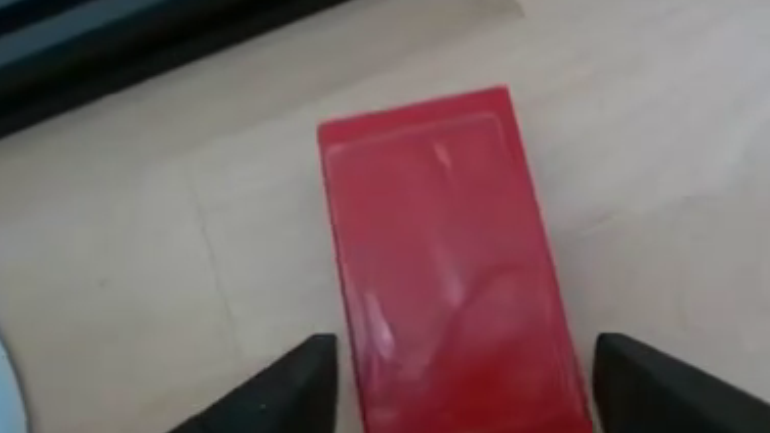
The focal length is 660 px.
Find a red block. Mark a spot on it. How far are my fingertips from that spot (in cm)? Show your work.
Where the fingertips would meet: pixel (462, 355), depth: about 11.0 cm
Red block: pixel (462, 346), depth: about 10.2 cm
Ahead = object depth - fingertip depth = 10.2 - 11.0 = -0.8 cm
Right of the fingertips: about -0.1 cm
Down from the fingertips: about -0.3 cm
Total distance = sqrt(ahead^2 + right^2 + down^2) = sqrt((-0.8)^2 + (-0.1)^2 + (-0.3)^2) = 0.9 cm
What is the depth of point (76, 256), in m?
0.132
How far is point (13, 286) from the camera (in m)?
0.132
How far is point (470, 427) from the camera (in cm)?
9.9
